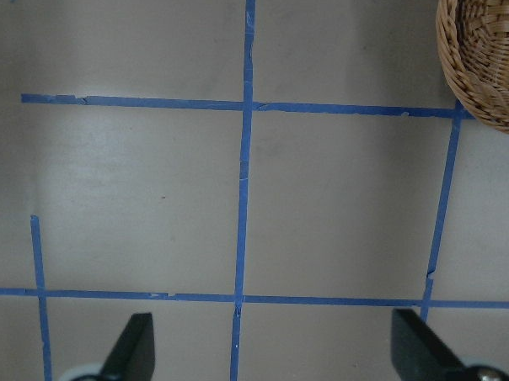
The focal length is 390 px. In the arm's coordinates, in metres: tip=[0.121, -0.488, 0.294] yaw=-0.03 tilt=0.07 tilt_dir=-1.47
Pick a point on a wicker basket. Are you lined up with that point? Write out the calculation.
Wicker basket: pixel (472, 19)
Where the gripper would land: (249, 184)
Error right in the image: about 0.232 m
Error up in the image: about 0.171 m
Image right, in the arm's axes = (cos(yaw), sin(yaw)) = (cos(-0.03), sin(-0.03)) = (1.000, -0.030)
Image up, in the arm's axes = (-sin(yaw), cos(yaw)) = (0.030, 1.000)
Move = error right * image right + error up * image up = 0.232 * (1.000, -0.030) + 0.171 * (0.030, 1.000) = (0.237, 0.164) m
New position = tip + move = (0.121, -0.488) + (0.237, 0.164) = (0.358, -0.324) m
Distance to move = sqrt(0.237^2 + 0.164^2) = 0.288 m
Lined up (within 0.02 m)? 0.288 >= 0.02, so no
